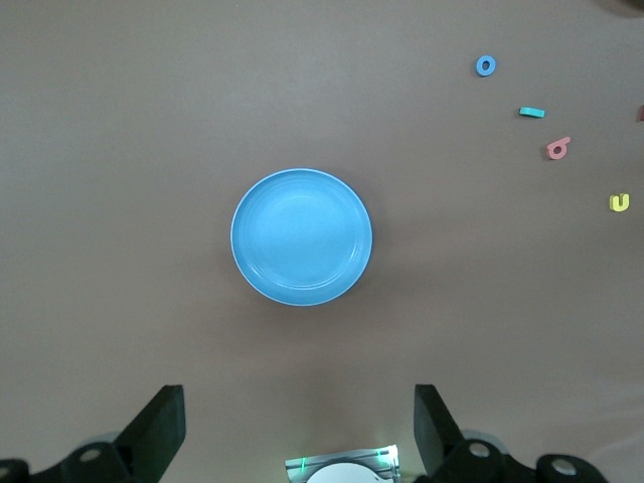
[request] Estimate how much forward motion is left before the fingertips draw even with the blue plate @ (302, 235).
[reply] approx. 404 mm
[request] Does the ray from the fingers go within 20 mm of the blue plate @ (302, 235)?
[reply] nope
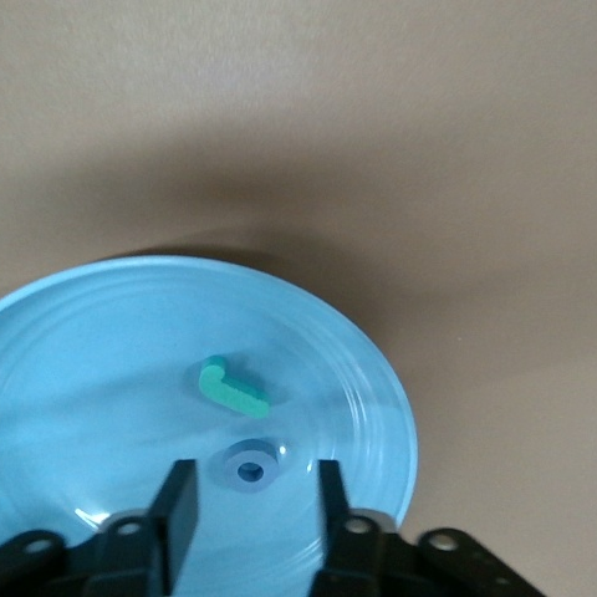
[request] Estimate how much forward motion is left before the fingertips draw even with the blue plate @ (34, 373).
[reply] approx. 24 mm
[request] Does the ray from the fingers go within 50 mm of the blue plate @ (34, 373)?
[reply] nope
